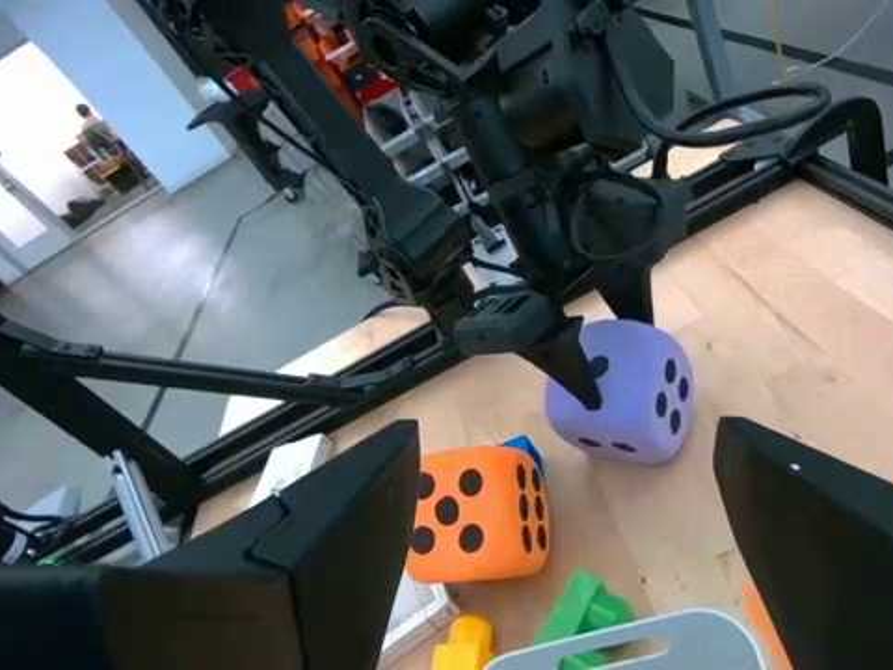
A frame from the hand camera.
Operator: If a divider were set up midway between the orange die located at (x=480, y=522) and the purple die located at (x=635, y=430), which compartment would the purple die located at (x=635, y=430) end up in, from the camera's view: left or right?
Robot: Right
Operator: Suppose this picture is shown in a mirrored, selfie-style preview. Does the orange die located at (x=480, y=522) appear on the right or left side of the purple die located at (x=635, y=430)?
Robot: Right
